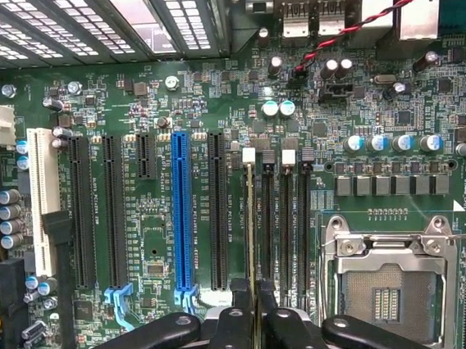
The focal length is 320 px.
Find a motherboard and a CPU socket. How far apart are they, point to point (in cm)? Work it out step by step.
Motherboard: pixel (201, 174), depth ≈ 19.0 cm
CPU socket: pixel (392, 280), depth ≈ 18.2 cm
Offset across the image ≈ 12.5 cm
Depth offset = 19.0 - 18.2 = 0.8 cm
Straight-line distance = √(offset across the image² + depth offset²) = √(12.5² + 0.8²) = 12.5 cm
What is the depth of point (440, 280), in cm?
18.1
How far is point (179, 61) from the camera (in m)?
0.187
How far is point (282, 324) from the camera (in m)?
0.101
